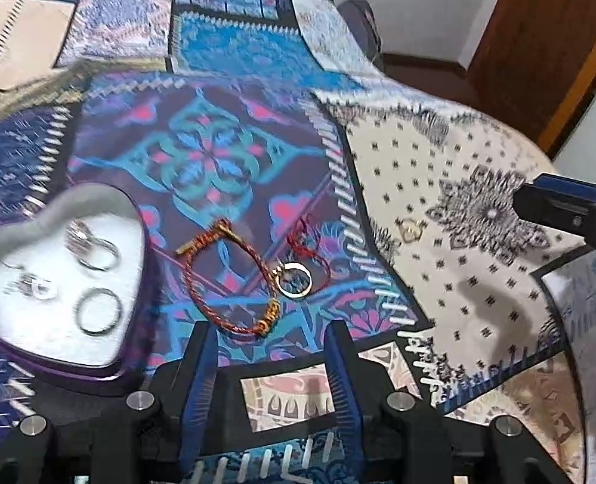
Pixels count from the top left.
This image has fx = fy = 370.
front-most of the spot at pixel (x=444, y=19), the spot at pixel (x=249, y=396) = spot at pixel (x=249, y=396)
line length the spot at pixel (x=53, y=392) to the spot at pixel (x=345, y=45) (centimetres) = 67.4
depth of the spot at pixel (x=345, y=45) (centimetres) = 60.4
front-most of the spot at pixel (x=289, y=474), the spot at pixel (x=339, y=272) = spot at pixel (x=289, y=474)
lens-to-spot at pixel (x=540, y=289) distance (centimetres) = 20.5
